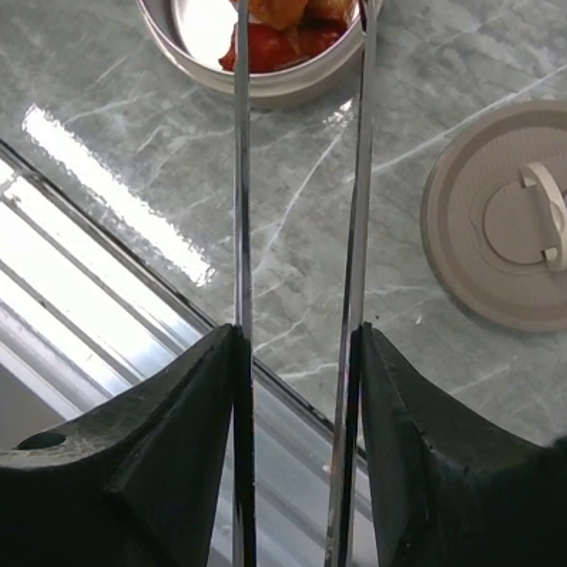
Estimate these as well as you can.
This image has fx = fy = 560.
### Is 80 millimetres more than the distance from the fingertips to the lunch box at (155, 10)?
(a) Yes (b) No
(b) No

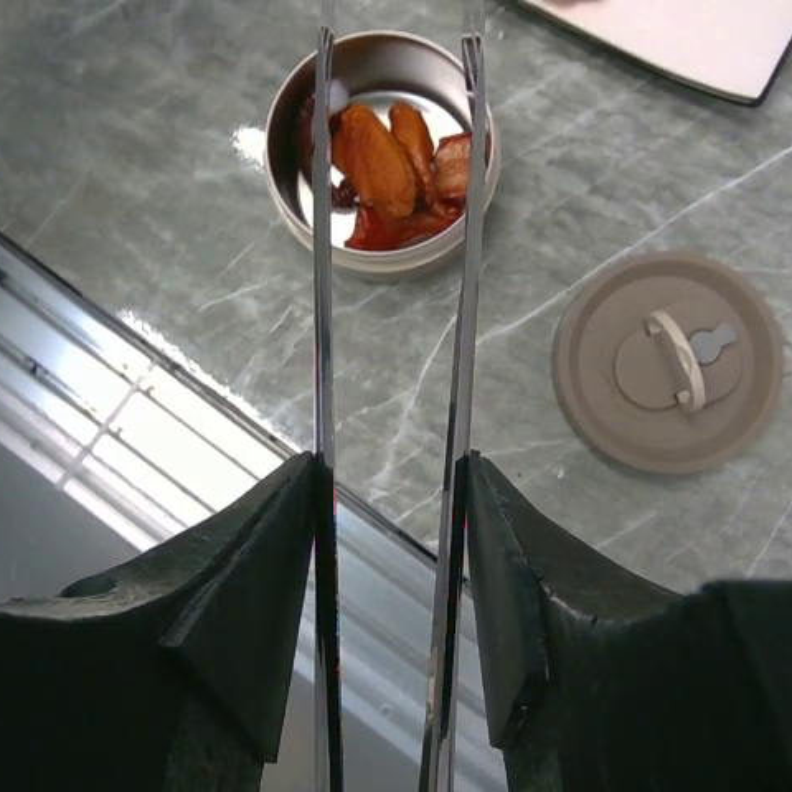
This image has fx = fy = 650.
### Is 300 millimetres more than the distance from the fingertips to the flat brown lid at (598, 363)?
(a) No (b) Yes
(b) Yes

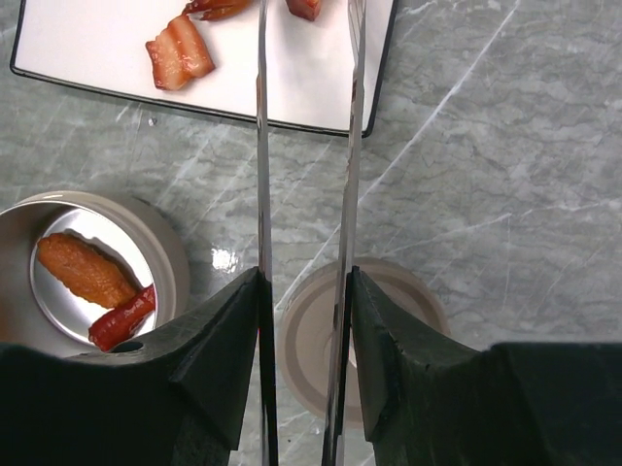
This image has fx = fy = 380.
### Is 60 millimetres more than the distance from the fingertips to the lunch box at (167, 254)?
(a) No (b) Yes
(a) No

